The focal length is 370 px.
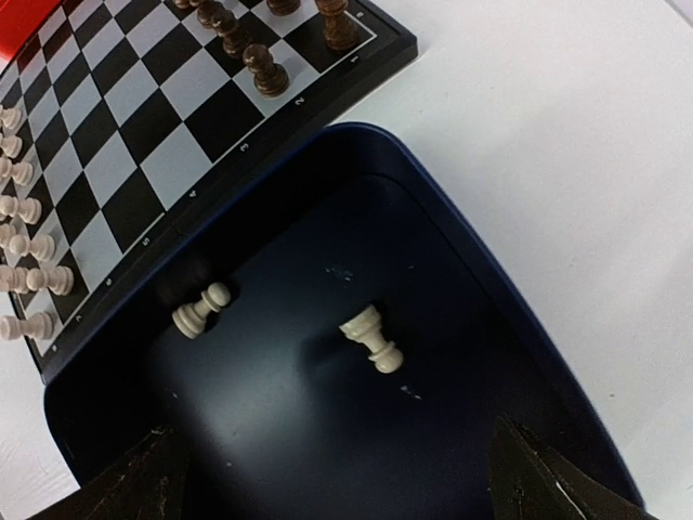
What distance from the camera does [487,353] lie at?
0.473 feet

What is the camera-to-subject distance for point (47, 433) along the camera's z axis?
186 mm

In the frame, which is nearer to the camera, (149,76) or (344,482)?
(344,482)

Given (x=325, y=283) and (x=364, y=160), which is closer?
(x=364, y=160)

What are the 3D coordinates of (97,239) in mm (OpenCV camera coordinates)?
(-126, -11, 168)

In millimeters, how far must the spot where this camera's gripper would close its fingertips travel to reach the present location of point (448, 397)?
71

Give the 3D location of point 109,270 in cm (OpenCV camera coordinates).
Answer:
(-11.6, 0.5, 16.5)

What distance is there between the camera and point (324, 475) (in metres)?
0.152

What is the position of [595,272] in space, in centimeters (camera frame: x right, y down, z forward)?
(11.4, 0.5, 13.9)

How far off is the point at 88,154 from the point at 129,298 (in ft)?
0.393

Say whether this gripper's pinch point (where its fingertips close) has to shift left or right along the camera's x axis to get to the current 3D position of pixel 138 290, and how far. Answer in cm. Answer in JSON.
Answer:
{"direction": "left", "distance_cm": 6.8}

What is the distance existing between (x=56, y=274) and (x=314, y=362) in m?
0.145

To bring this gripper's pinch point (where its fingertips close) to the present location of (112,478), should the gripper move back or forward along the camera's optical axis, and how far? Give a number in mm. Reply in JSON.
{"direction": "back", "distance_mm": 32}

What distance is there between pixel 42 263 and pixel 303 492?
195 mm

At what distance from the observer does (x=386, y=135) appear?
3.94 inches

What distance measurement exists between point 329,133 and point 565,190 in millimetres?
112

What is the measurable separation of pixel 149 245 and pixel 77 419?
0.091 meters

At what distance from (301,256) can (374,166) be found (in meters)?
0.050

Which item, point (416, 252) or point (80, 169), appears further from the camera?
point (80, 169)

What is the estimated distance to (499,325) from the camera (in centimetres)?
14.4

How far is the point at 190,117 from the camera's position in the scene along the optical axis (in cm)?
16.3

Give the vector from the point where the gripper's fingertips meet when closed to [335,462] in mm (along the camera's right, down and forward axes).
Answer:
(-1, 39, 58)

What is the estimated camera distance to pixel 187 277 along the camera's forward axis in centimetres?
13.5

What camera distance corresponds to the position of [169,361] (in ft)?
0.555

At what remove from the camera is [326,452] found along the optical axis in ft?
0.501
